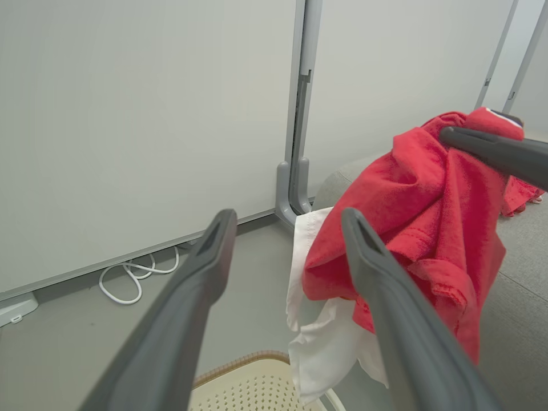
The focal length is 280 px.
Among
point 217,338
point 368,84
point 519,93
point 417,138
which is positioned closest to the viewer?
point 417,138

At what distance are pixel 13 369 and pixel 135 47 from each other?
2.177 feet

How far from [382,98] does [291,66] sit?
0.40m

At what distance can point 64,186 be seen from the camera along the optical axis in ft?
1.91

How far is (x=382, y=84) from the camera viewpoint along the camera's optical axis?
89.9 centimetres

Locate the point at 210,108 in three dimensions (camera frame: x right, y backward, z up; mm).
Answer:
(-147, -657, 227)

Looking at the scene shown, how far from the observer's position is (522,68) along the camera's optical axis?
43.60 inches

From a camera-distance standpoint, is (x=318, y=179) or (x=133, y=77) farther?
(x=318, y=179)

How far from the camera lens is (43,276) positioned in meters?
0.64

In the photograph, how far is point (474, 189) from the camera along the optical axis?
13.6 centimetres

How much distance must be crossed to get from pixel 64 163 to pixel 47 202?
0.293 ft

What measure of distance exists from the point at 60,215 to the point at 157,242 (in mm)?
222

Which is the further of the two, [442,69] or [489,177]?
[442,69]

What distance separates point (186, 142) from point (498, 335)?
0.67 m

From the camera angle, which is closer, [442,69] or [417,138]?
[417,138]

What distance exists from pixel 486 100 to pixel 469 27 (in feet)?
1.53

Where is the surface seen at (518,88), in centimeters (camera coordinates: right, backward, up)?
(114.2, -115.2, 54.7)

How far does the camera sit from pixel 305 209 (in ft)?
3.08

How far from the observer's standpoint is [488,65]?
1.18 meters

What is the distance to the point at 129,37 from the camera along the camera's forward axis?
0.51 m

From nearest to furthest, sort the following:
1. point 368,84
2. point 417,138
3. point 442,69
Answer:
point 417,138, point 368,84, point 442,69

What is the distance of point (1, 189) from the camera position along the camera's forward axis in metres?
0.53

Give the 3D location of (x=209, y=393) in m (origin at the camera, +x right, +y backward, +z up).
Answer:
(-0.092, -0.412, -0.273)
